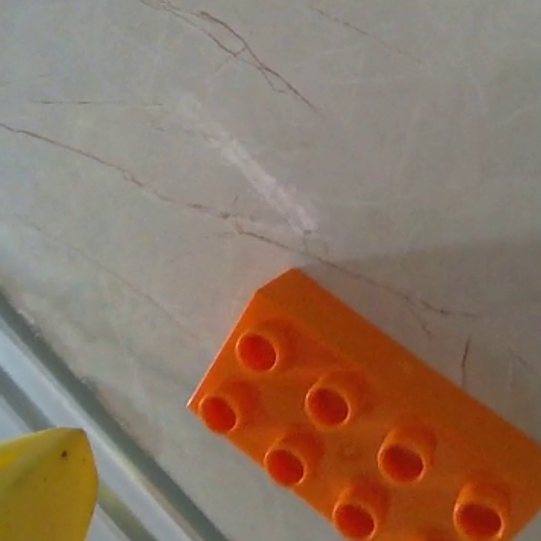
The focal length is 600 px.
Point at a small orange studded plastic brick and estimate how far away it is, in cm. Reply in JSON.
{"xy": [419, 474], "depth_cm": 10.4}
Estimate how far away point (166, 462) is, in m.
0.149
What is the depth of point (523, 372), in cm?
11.8
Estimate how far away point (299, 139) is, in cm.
12.3
